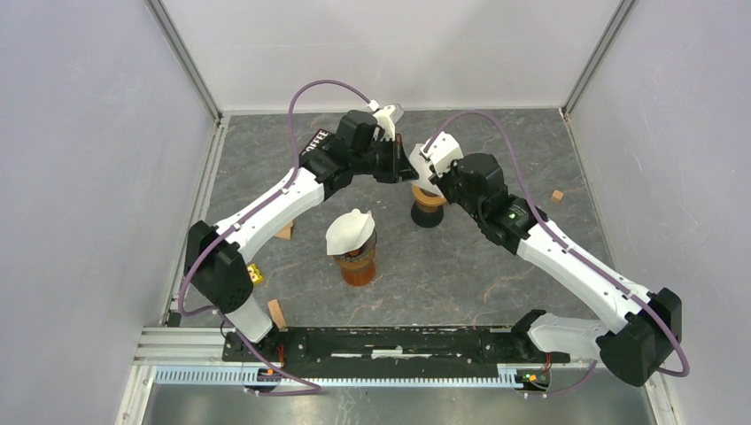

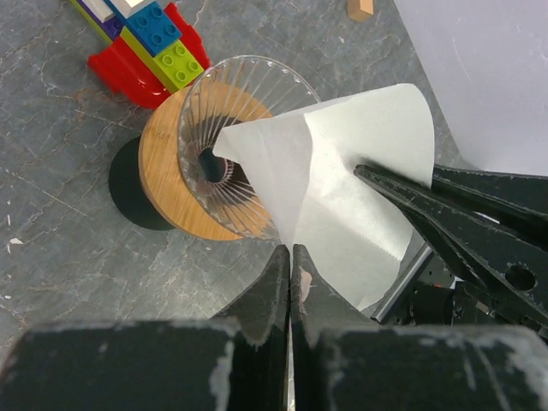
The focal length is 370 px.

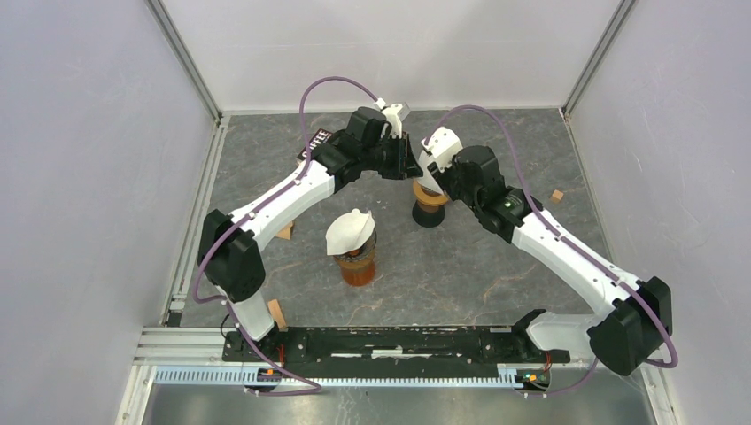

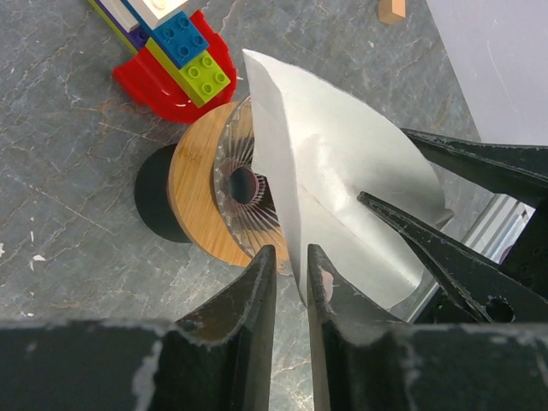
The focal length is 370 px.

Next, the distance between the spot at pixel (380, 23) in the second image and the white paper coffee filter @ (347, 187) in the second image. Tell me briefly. Around 484 mm, point to point.
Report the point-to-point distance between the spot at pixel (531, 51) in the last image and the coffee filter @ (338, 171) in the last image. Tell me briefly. Roughly 530 mm.
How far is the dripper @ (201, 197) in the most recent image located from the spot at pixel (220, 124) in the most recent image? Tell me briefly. roughly 43 mm
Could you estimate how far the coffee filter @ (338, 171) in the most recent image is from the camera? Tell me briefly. 158 mm from the camera.
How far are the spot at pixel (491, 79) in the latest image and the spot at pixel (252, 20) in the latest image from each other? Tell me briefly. They're about 408 mm apart.
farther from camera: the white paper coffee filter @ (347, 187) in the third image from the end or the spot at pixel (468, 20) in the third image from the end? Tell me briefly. The spot at pixel (468, 20) in the third image from the end is further away.
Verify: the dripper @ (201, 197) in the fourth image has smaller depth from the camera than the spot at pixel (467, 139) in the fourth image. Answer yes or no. Yes
